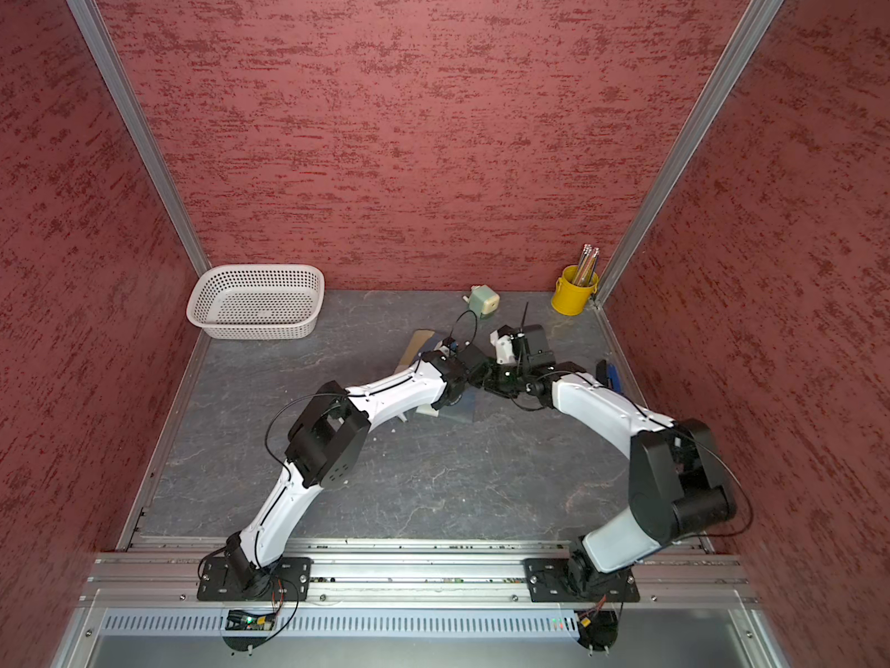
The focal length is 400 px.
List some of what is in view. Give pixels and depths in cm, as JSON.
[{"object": "green pencil sharpener", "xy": [482, 301], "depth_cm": 112.6}, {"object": "white perforated plastic basket", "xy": [277, 299], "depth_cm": 121.1}]
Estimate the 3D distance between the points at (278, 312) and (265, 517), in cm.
66.9
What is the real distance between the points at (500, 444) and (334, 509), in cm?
39.9
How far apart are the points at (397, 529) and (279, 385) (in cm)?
45.0
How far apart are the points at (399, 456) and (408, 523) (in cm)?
14.2
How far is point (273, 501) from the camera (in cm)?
60.7
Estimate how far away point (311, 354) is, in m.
1.09
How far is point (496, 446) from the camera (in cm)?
93.2
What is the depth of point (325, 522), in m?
0.82
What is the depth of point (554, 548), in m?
0.82
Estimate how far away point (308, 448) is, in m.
0.57
